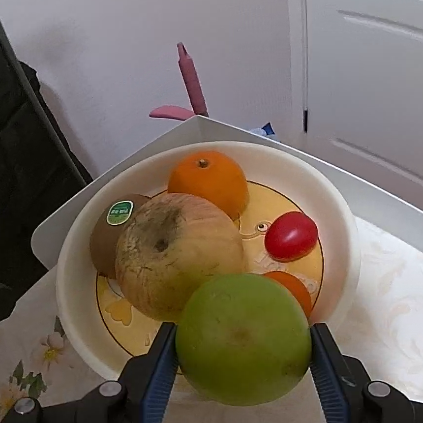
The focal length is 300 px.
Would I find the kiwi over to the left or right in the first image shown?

Left

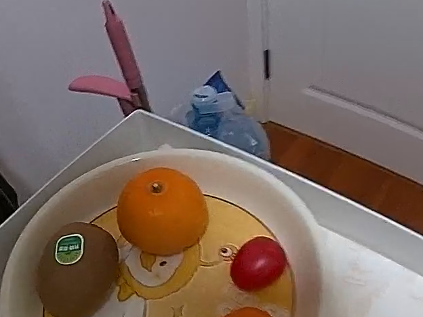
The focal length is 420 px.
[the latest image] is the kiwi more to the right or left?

Left

